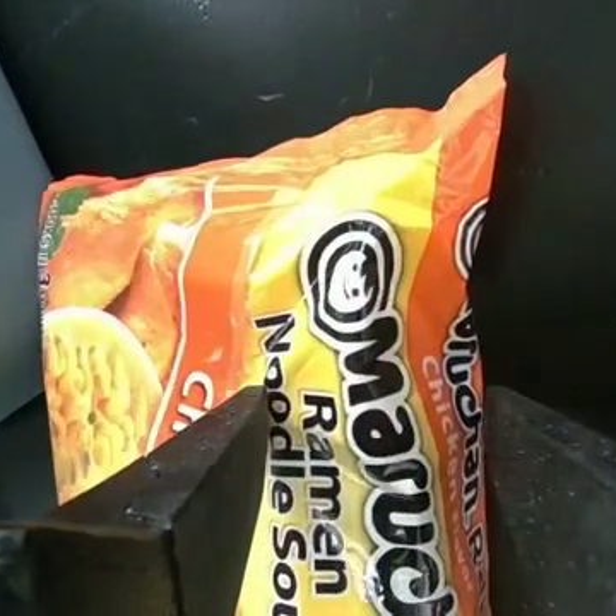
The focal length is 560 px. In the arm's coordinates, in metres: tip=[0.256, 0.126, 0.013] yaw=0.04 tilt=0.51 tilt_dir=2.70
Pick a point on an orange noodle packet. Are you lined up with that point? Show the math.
Orange noodle packet: pixel (286, 411)
Where the gripper would land: (378, 409)
Error right in the picture ≈ -0.009 m
Error up in the picture ≈ 0.004 m
Picture right, in the arm's axes = (cos(yaw), sin(yaw)) = (cos(0.04), sin(0.04)) = (0.999, 0.040)
Picture up, in the arm's axes = (-sin(yaw), cos(yaw)) = (-0.040, 0.999)
Move = error right * picture right + error up * picture up = -0.009 * (0.999, 0.040) + 0.004 * (-0.040, 0.999) = (-0.009, 0.004) m
New position = tip + move = (0.256, 0.126) + (-0.009, 0.004) = (0.247, 0.130) m
Length of the move = sqrt((-0.009)^2 + 0.004^2) = 0.010 m
Lined up (within 0.02 m)? 0.010 < 0.02, so yes
